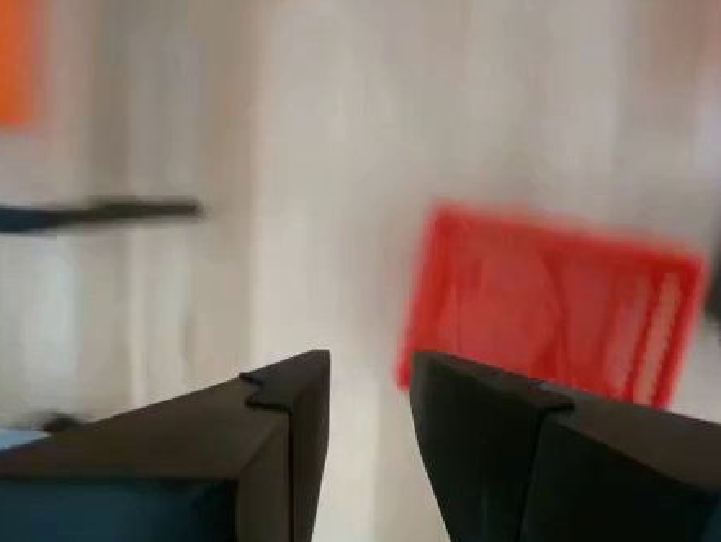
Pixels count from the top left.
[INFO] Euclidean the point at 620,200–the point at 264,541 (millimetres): 353
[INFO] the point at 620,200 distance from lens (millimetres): 345
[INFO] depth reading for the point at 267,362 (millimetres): 371
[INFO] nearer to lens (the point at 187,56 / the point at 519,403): point at 519,403
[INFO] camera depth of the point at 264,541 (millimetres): 43
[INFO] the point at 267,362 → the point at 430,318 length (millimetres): 118
